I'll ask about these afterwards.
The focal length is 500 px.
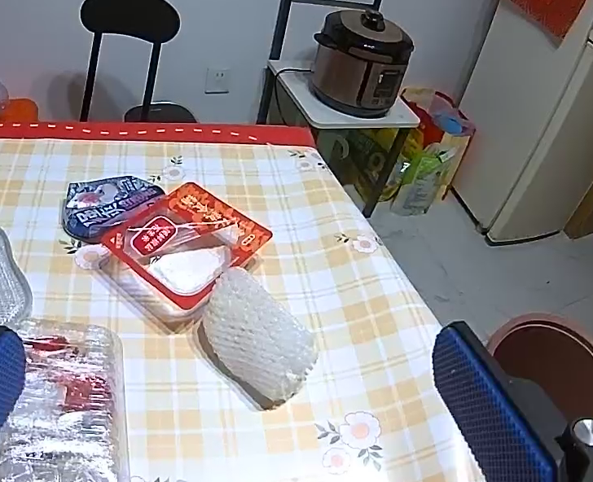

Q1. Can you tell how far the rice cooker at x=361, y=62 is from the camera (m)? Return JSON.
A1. {"answer_m": 1.31}

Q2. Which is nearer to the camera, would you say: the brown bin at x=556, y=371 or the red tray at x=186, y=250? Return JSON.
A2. {"answer": "red tray"}

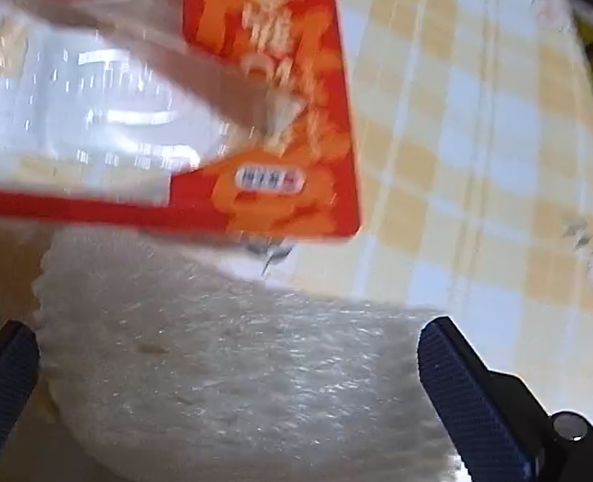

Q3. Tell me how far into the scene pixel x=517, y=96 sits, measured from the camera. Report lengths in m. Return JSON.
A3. {"answer_m": 0.24}

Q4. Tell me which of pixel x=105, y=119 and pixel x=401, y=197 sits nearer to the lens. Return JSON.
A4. {"answer": "pixel x=105, y=119"}

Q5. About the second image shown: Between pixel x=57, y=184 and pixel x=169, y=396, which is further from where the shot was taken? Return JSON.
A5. {"answer": "pixel x=57, y=184"}

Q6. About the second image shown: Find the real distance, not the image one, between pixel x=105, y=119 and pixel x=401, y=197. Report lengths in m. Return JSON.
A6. {"answer_m": 0.12}

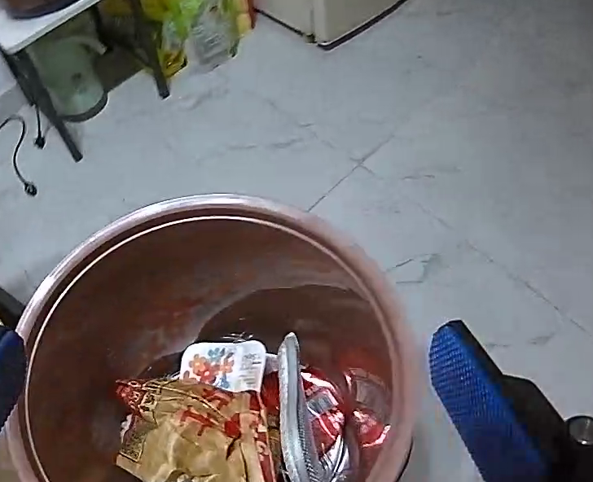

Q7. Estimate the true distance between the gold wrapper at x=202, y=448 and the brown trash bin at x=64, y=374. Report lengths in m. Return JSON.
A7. {"answer_m": 0.12}

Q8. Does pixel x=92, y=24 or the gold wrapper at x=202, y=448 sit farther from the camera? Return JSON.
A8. {"answer": "pixel x=92, y=24"}

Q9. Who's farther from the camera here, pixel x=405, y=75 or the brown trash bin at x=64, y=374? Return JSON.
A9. {"answer": "pixel x=405, y=75"}

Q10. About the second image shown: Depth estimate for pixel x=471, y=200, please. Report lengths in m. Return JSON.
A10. {"answer_m": 0.22}

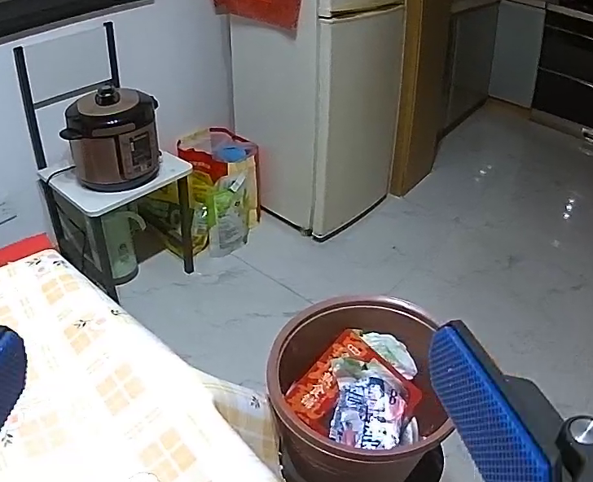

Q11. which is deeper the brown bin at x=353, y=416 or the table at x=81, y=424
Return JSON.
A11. {"answer": "brown bin"}

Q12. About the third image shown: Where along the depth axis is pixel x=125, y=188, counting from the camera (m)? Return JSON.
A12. {"answer_m": 1.25}

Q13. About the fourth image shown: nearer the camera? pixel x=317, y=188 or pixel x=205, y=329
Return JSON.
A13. {"answer": "pixel x=205, y=329"}

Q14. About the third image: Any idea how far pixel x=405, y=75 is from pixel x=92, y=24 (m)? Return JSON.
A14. {"answer_m": 0.93}

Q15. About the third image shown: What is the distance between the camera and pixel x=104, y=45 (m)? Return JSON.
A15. {"answer_m": 1.34}

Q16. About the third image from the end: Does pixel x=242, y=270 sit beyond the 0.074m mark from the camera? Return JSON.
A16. {"answer": true}

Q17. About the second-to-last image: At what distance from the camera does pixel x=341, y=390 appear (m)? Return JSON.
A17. {"answer_m": 0.47}

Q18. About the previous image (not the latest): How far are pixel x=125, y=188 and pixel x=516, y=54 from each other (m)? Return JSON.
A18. {"answer_m": 1.26}

